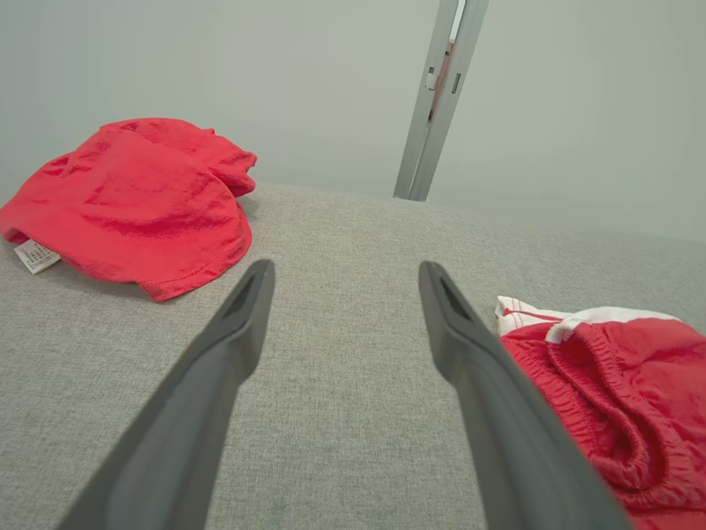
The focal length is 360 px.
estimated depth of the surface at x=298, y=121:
26.9 inches
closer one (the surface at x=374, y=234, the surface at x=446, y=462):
the surface at x=446, y=462
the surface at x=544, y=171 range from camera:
30.3 inches
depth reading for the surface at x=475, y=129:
28.0 inches
